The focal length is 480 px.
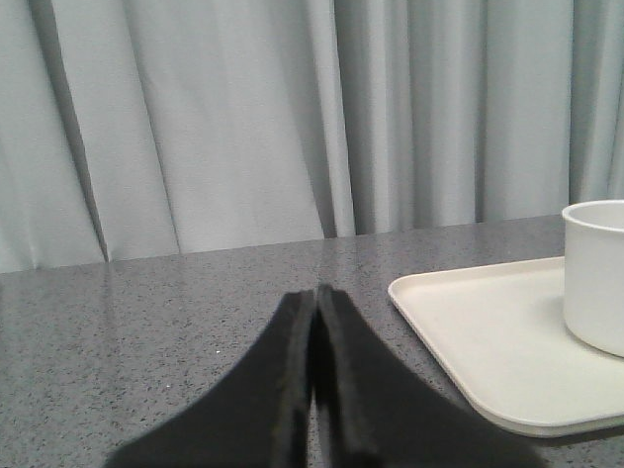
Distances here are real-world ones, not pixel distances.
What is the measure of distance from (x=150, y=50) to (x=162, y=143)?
4.35 inches

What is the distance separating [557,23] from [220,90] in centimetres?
44.2

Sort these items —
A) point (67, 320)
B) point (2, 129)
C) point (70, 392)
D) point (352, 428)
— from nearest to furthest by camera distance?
point (352, 428)
point (70, 392)
point (67, 320)
point (2, 129)

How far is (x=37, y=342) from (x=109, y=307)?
74 millimetres

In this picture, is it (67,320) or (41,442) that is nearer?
(41,442)

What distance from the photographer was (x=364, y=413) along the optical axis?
66 mm

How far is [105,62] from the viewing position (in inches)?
21.56

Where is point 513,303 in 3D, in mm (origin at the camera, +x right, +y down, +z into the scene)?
(168, 57, 409)

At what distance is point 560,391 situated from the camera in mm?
293

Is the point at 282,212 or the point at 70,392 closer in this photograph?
the point at 70,392

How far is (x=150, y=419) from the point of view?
0.30 meters

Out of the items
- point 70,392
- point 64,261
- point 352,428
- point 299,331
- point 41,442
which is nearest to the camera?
point 352,428

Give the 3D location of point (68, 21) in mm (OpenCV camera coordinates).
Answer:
(-268, -234, 529)

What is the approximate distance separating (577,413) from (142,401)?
259 millimetres

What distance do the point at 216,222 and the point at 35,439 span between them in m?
0.37

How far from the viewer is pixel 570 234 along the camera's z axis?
32.6cm

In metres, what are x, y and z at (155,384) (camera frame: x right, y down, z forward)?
(-0.107, 0.102, 0.339)

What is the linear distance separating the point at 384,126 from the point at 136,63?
0.32m

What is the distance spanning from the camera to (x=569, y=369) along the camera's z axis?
0.31 meters

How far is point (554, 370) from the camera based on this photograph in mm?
313

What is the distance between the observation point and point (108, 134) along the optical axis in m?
0.57

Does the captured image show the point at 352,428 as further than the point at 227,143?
No

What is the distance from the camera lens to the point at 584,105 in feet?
2.19
